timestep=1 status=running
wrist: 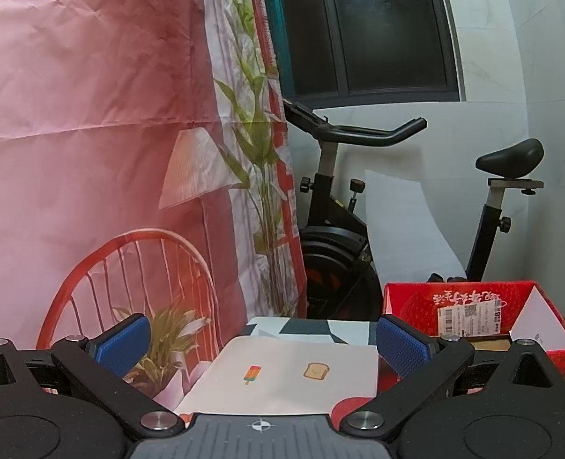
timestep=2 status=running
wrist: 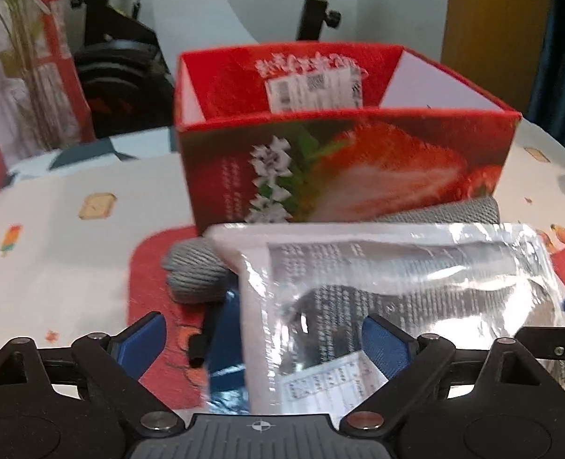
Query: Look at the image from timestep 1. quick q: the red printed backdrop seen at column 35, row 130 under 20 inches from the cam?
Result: Yes
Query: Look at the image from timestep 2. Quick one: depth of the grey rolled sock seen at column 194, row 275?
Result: Around 9.3 inches
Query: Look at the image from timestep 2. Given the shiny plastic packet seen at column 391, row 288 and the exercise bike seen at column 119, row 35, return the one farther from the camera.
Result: The exercise bike
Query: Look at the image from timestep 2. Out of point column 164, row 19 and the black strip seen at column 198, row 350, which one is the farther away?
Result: Point column 164, row 19
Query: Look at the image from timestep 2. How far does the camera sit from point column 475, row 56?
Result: Around 26.0 inches
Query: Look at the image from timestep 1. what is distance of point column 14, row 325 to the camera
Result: Around 10.3 inches
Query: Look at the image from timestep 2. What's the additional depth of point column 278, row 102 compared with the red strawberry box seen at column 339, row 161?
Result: Around 7.2 inches
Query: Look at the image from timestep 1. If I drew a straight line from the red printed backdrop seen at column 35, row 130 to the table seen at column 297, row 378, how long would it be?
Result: Around 21.7 inches
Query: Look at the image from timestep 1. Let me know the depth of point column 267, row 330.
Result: Around 29.6 inches
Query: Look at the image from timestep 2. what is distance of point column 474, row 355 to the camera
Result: Around 3.1 inches
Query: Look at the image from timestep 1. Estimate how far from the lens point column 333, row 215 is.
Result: Around 46.5 inches
